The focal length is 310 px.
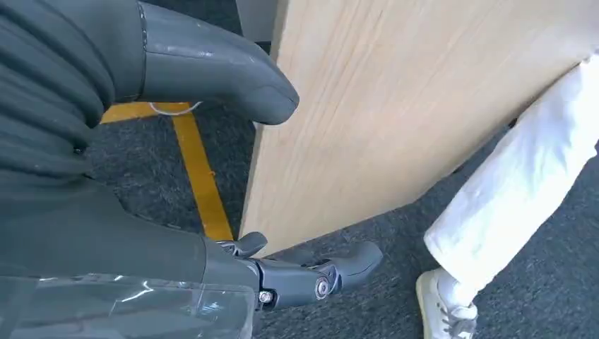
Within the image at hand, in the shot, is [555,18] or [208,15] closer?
[555,18]

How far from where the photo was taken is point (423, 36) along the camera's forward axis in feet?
0.983

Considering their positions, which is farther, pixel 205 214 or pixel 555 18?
pixel 205 214

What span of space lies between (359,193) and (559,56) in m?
0.394

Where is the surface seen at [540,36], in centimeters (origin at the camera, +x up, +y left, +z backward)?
(17.8, -31.5, -39.7)

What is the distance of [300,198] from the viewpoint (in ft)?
1.719

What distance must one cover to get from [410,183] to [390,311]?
1.049ft

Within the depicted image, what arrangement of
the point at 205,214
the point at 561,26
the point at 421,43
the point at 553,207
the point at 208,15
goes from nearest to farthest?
the point at 421,43
the point at 561,26
the point at 553,207
the point at 205,214
the point at 208,15

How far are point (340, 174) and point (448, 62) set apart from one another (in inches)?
8.99

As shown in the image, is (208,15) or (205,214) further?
(208,15)

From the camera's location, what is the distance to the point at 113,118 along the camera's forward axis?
832 millimetres

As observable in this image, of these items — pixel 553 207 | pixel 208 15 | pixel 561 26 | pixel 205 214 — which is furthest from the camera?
pixel 208 15

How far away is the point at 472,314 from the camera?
0.667 metres

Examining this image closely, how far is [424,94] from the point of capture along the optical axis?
398 millimetres

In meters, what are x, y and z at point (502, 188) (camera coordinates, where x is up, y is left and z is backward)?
(-0.032, -0.394, -0.590)

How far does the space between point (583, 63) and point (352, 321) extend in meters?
0.673

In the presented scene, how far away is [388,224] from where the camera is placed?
88.1cm

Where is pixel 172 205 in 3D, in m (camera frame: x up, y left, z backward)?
(-0.084, 0.317, -0.755)

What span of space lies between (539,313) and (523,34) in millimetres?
846

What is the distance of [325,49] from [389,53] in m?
0.078

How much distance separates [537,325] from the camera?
83.2cm

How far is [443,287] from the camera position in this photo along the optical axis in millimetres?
708

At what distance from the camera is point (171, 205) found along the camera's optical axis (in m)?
0.755
